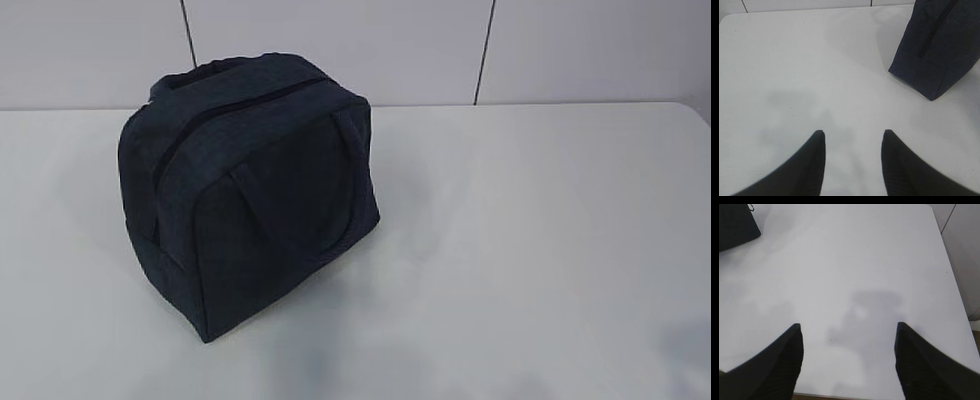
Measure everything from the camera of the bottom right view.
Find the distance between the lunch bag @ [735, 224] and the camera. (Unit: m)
Somewhere near 0.459m.
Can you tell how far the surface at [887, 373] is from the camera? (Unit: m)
I'd estimate 0.342m.
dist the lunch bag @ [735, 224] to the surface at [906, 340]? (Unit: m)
It comes to 0.496m.
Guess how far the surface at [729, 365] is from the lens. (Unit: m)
It's 0.333m away.
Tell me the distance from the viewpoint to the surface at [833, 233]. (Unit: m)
Looks like 0.547m.
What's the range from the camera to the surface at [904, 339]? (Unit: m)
0.104m from the camera.
